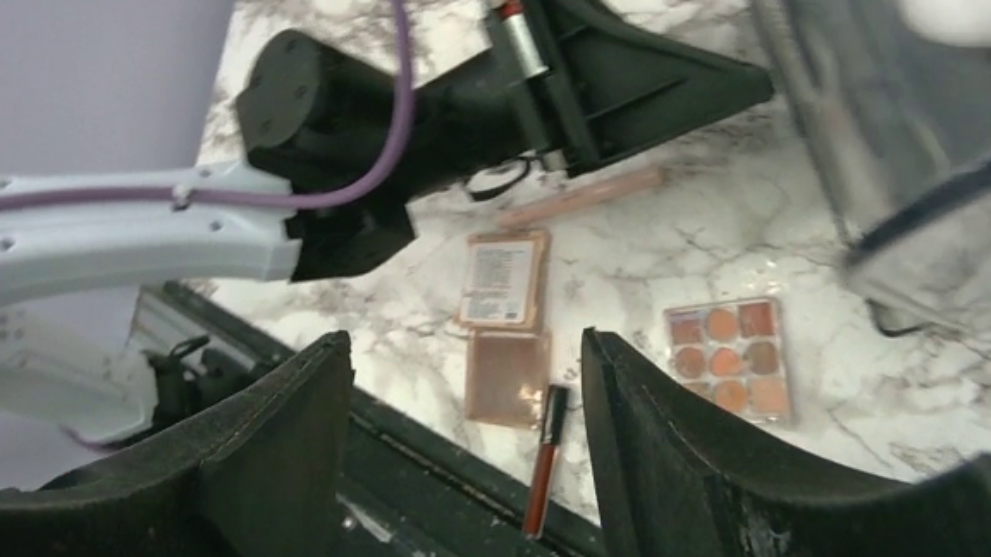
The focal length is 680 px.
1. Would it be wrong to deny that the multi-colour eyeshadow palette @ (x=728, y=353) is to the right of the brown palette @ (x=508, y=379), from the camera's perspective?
Yes
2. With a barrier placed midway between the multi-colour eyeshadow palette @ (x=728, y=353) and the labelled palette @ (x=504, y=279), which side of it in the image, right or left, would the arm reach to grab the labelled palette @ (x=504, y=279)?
Left
